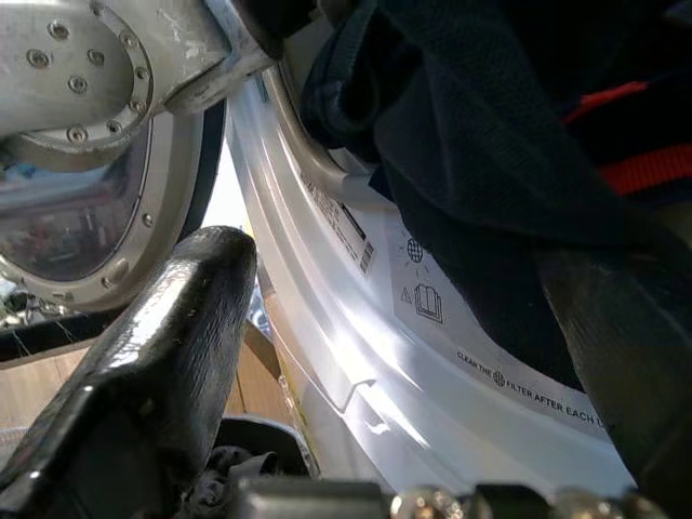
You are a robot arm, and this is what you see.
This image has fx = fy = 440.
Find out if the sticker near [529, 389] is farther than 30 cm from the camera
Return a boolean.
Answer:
False
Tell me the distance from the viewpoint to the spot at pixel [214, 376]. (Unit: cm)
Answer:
7
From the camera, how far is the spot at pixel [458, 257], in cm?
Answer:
11
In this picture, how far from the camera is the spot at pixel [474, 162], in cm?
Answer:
8
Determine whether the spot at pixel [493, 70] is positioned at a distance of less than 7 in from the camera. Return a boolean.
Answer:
True
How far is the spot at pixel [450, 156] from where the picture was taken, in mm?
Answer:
84
